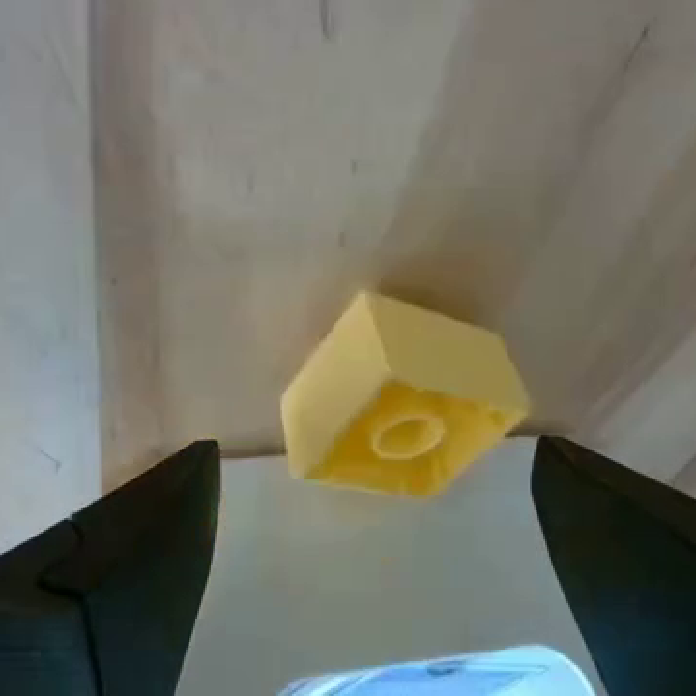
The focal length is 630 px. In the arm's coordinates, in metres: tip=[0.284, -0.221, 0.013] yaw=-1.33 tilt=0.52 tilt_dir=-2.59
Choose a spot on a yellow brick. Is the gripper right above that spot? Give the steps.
Yellow brick: at (403, 399)
Going straight down, the gripper lands at: (378, 449)
Offset right in the picture ≈ 0.003 m
Offset up in the picture ≈ 0.014 m
Picture right, in the arm's axes = (cos(yaw), sin(yaw)) = (cos(-1.33), sin(-1.33)) = (0.238, -0.971)
Picture up, in the arm's axes = (-sin(yaw), cos(yaw)) = (0.971, 0.238)
Move = offset right × picture right + offset up × picture up = 0.003 × (0.238, -0.971) + 0.014 × (0.971, 0.238) = (0.014, 0.000) m
New position = tip + move = (0.284, -0.221) + (0.014, 0.000) = (0.298, -0.221) m
Length of the move = √(0.014² + 0.000²) = 0.014 m
Lined up (within 0.02 m)? 0.014 < 0.02, so yes
